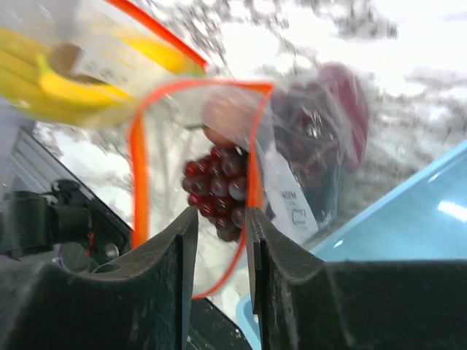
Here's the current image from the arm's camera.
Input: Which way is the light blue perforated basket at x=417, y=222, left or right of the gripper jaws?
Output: right
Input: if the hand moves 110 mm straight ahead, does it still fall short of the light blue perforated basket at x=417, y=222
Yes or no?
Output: no
